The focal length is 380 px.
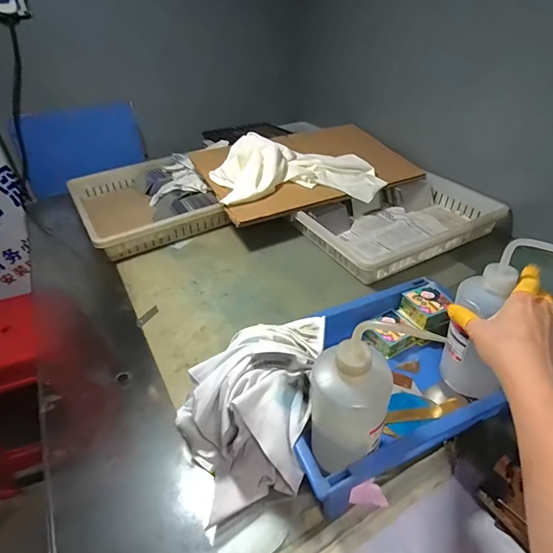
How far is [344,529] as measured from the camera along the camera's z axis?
1.273ft

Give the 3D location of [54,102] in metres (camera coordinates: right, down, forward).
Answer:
(-0.691, -0.542, 1.172)

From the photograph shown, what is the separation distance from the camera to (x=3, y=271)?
1.27 metres

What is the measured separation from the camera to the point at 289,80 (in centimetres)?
163.2

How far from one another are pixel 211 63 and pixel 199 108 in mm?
209

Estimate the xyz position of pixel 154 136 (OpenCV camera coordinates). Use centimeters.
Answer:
(-55.7, -63.8, 171.1)

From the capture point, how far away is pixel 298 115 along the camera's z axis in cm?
170.5

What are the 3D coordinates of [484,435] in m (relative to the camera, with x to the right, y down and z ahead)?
(0.239, 0.183, 0.433)

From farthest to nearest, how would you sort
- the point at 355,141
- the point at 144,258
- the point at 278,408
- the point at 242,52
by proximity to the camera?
the point at 242,52 > the point at 355,141 > the point at 144,258 > the point at 278,408

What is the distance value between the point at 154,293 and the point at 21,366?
0.60 metres

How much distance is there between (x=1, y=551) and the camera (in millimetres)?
1037

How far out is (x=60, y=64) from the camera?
1.13 meters

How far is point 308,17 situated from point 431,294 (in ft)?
4.86

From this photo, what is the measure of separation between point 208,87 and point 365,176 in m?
1.13

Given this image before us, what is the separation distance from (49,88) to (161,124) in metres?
0.63

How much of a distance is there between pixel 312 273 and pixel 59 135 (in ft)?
3.37

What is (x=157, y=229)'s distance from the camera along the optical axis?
82.9 cm

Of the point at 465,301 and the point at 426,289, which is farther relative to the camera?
the point at 426,289

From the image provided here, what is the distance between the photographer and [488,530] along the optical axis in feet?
1.25

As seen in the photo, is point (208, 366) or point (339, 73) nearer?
point (208, 366)

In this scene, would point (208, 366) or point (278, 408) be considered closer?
point (278, 408)

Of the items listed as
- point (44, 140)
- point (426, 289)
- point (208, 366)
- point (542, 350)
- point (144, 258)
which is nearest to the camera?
point (542, 350)

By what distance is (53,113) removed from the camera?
3.872 feet
